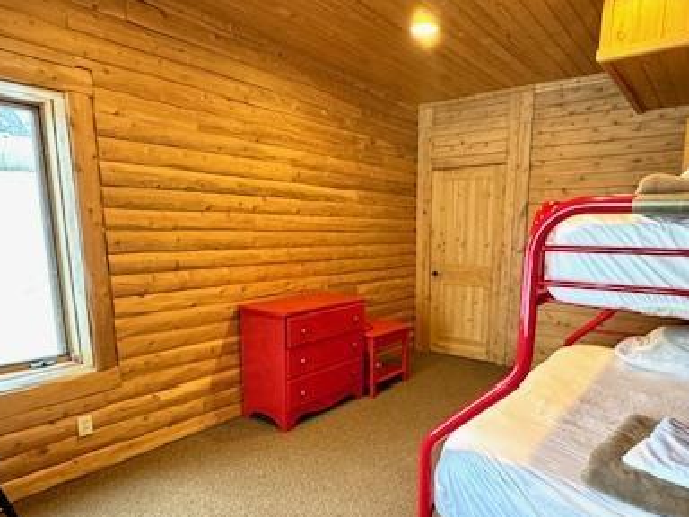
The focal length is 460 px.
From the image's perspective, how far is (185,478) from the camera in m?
2.44

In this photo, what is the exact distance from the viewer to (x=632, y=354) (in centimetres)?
237

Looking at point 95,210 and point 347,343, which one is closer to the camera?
point 95,210

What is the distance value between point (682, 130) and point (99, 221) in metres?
4.11

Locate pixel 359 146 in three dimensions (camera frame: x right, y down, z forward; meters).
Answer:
(0.15, -0.96, 4.24)

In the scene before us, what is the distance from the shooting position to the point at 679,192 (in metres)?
1.28

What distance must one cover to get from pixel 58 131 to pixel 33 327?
3.31 feet

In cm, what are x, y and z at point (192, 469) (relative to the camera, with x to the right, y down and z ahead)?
(-85, 120, 253)

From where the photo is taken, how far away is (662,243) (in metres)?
1.29

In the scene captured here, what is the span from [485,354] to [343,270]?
5.76ft

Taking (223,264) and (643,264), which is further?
(223,264)

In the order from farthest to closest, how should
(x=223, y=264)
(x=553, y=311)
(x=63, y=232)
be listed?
(x=553, y=311) → (x=223, y=264) → (x=63, y=232)

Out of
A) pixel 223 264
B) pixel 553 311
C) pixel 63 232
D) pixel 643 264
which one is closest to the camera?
pixel 643 264

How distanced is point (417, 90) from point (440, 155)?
0.69 m

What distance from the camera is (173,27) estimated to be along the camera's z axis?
290 cm

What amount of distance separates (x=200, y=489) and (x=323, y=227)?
2.21 m

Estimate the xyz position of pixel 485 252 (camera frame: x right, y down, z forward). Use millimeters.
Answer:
(1421, -40, 4583)

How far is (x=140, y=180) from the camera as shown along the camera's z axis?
274cm

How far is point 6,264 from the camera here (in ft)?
8.05

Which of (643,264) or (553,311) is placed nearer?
(643,264)

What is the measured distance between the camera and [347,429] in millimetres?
2989

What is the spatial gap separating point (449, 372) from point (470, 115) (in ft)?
8.18

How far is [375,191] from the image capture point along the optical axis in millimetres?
4463
